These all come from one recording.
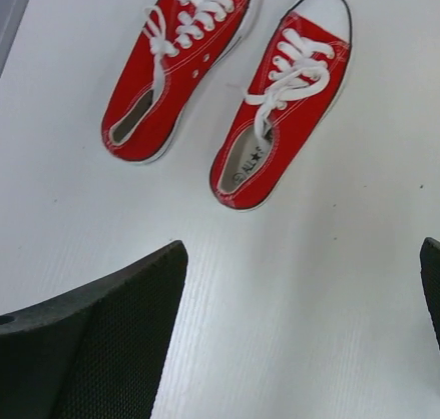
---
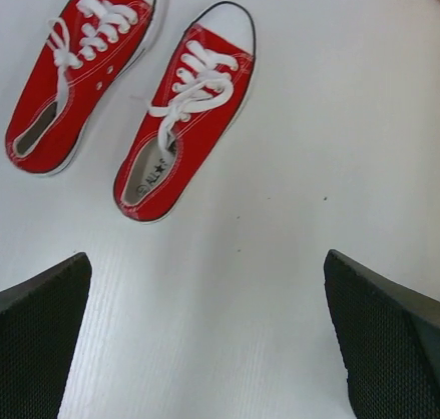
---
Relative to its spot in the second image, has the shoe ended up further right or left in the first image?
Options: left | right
right
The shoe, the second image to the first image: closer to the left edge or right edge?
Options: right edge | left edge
right edge
